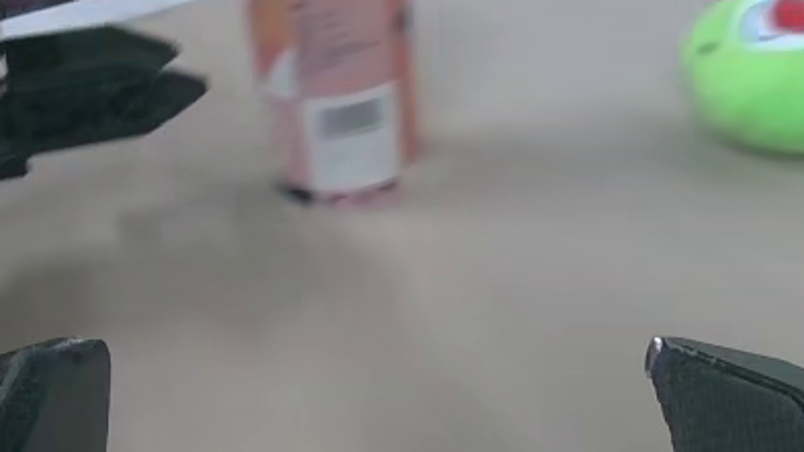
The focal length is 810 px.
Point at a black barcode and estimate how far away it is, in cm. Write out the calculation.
Location: (352, 119)
Opposite edges: (322, 125), (382, 113)
Span in pixels = sqrt((382 - 322)**2 + (125 - 113)**2) = 61 px
Actual span ~ 2.6 cm
Depth = focal length * actual span / span in pixels = 810 * 2.6 / 61 = 34.5 cm
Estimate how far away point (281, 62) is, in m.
0.32
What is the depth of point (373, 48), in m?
0.32
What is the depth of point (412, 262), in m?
0.32
